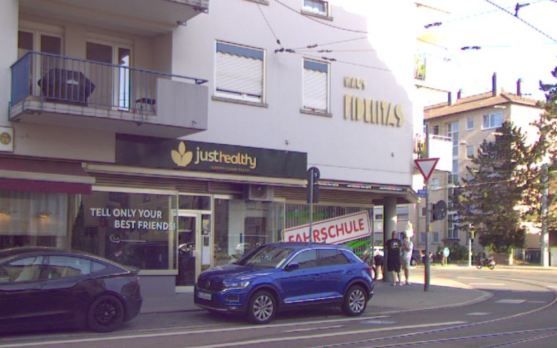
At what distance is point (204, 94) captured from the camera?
17.1 meters

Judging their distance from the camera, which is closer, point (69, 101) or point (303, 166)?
point (69, 101)

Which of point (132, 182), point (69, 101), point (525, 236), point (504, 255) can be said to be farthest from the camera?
point (525, 236)

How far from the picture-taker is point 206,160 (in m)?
16.9

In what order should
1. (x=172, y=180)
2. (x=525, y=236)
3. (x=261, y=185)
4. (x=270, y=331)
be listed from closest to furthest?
(x=270, y=331) → (x=172, y=180) → (x=261, y=185) → (x=525, y=236)

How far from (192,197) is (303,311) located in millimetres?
8365

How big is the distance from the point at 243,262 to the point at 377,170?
8.90 metres

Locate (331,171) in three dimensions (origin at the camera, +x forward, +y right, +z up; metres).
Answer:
(19.69, 1.52, 0.06)

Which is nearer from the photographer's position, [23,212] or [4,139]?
[4,139]

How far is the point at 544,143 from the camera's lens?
5560 cm

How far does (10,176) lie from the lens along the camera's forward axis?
12.9 metres

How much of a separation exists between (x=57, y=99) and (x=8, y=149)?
1.81 metres

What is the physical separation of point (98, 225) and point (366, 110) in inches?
501

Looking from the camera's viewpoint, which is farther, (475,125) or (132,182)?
(475,125)

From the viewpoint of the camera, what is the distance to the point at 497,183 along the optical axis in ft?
201

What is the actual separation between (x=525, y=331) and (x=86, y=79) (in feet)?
31.5

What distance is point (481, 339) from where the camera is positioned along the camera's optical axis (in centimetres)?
986

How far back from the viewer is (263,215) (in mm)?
20372

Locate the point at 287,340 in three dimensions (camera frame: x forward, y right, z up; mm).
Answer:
(9336, 113, -2333)

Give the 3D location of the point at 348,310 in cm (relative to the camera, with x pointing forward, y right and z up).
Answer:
(1428, 151, -288)

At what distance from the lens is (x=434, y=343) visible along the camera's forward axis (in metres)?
9.37

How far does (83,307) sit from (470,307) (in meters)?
9.03

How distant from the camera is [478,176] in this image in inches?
2415
